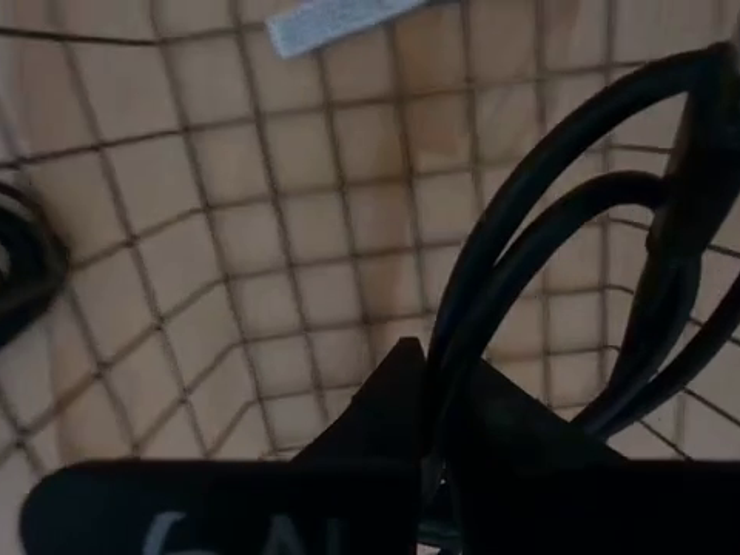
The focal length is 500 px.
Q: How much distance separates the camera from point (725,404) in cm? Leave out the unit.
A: 23.4
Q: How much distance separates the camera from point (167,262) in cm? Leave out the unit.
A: 19.9
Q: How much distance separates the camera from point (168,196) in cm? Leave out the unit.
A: 19.0
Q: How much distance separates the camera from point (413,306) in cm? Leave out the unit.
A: 20.8
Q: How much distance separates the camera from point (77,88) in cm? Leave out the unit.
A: 17.5
